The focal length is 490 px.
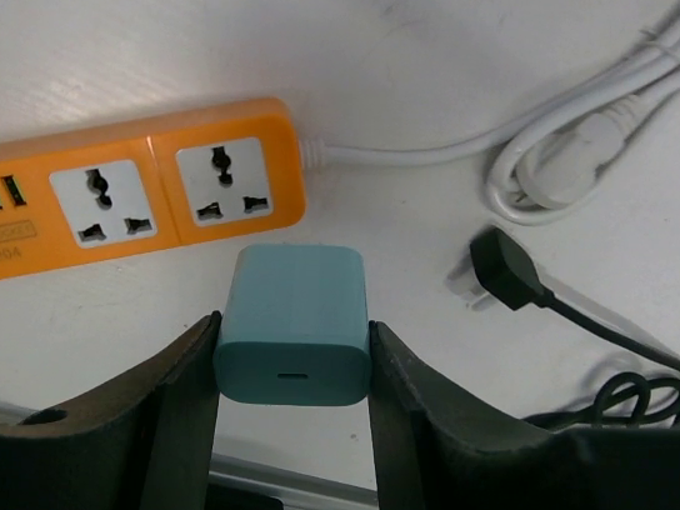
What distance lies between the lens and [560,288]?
295mm

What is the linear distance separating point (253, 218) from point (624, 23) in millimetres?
188

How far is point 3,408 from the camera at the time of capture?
0.872 ft

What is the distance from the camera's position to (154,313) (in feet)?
0.833

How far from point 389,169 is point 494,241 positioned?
66mm

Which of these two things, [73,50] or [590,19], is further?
[590,19]

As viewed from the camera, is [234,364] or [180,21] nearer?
[234,364]

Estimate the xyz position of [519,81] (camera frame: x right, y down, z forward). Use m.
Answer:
(0.083, -0.080, 0.231)

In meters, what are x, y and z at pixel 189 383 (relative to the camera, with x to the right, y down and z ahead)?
(-0.031, 0.027, 0.100)

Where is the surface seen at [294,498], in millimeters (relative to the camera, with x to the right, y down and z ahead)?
(-33, 175, 343)

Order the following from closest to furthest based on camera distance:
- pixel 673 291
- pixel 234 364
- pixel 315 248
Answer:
pixel 234 364
pixel 315 248
pixel 673 291

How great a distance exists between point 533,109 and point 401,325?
13.3cm

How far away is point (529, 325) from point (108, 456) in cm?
28.5

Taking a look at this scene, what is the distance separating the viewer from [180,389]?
0.308 feet

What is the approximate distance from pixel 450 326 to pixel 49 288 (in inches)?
8.68

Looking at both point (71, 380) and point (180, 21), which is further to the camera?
point (71, 380)

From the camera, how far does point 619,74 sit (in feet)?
0.739

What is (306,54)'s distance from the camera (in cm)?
20.9

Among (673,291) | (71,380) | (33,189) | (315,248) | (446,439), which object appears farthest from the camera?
(673,291)

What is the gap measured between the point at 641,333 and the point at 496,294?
0.145 meters

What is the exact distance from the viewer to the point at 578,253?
285 mm

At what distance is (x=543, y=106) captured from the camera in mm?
238

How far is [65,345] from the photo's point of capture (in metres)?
0.254
